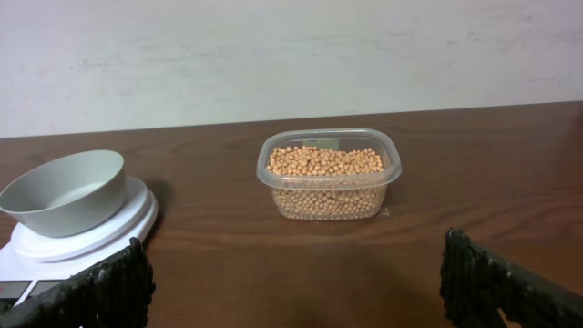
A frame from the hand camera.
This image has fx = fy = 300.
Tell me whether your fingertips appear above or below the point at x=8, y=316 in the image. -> above
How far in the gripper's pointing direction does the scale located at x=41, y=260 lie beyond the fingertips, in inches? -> 6.1
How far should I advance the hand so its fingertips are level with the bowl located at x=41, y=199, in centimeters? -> 22.0
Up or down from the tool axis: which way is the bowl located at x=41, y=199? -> down
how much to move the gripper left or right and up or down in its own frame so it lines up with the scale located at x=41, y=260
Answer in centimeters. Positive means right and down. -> -25.1, 14.2
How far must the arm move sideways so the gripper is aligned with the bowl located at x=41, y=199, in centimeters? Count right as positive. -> -29.1
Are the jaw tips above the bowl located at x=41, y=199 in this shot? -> no
